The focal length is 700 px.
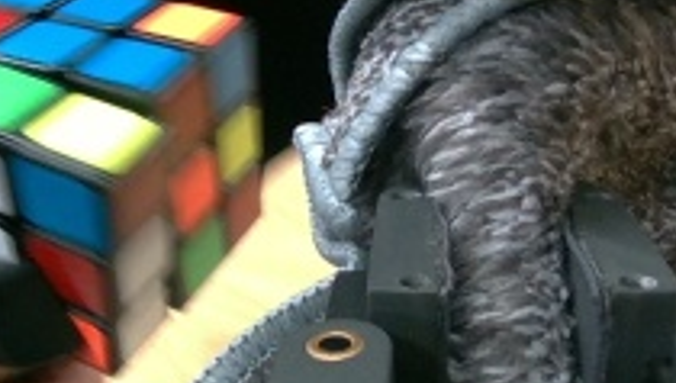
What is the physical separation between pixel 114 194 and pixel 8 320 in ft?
0.13

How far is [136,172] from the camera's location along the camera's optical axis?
117 millimetres

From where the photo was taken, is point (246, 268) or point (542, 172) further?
point (246, 268)

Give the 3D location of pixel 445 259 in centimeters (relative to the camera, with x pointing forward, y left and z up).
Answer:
(8.0, -1.3, -0.8)

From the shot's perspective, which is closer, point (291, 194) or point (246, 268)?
point (246, 268)

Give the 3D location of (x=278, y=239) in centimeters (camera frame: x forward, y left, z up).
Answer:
(48.0, 3.8, -3.2)

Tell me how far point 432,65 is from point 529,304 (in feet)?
0.11

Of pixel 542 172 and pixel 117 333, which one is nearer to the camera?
pixel 542 172

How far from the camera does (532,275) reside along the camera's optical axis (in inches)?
3.31

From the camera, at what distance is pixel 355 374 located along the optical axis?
0.216 ft

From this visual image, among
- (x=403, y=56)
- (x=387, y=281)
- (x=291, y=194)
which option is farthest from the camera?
(x=291, y=194)

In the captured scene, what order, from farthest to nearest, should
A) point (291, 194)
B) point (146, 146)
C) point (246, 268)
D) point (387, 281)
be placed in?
1. point (291, 194)
2. point (246, 268)
3. point (146, 146)
4. point (387, 281)

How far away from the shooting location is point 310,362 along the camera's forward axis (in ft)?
0.22

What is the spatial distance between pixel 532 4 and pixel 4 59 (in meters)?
0.09

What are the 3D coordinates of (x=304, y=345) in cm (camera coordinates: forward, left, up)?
(7.1, 0.3, -1.5)

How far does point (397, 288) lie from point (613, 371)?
0.083ft

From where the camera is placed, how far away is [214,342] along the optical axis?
0.41 meters

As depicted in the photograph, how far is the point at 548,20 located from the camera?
91 mm

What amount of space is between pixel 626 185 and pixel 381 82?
4.5 centimetres

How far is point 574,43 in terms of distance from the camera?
91 mm

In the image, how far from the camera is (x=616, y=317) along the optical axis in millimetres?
71

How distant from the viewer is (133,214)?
0.12 meters
